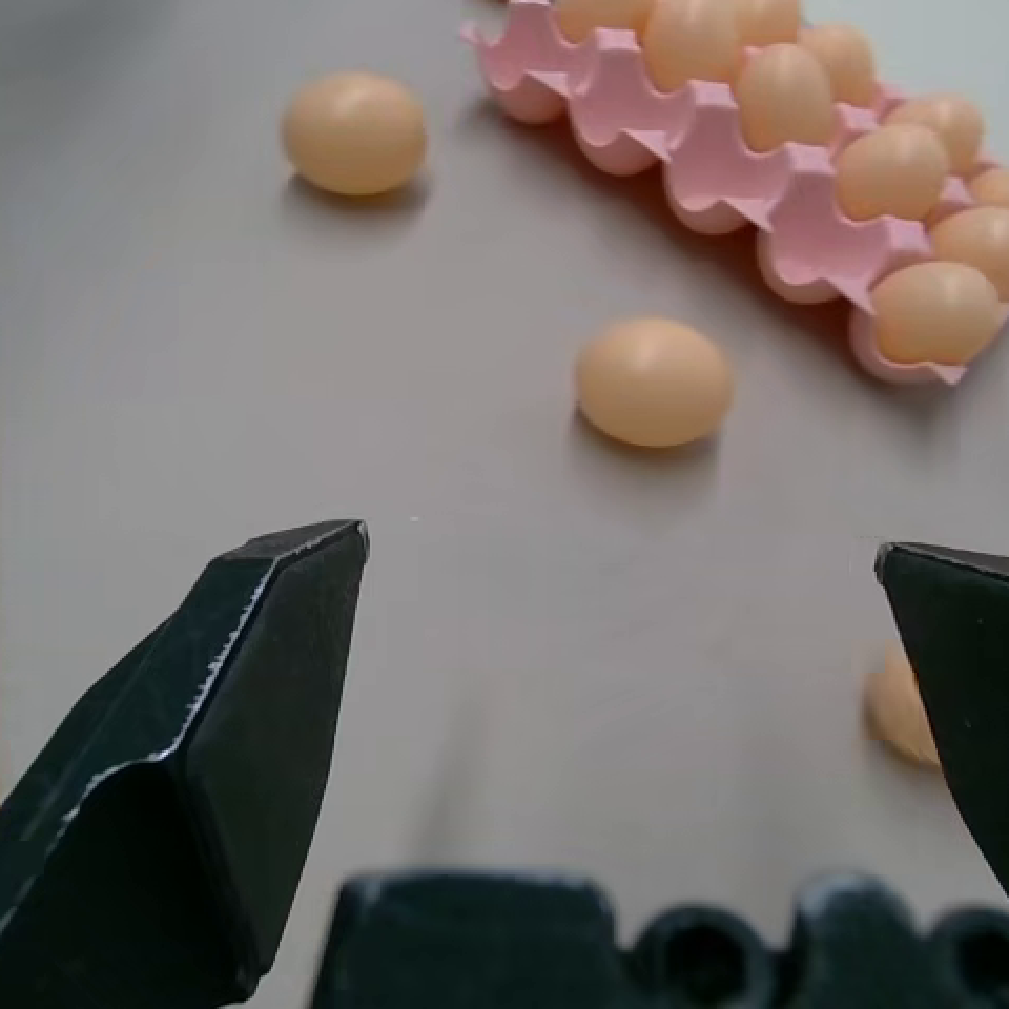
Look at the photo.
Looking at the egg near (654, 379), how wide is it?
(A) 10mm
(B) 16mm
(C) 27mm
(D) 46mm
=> (D) 46mm
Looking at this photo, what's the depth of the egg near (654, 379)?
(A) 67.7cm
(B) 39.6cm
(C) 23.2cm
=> (C) 23.2cm
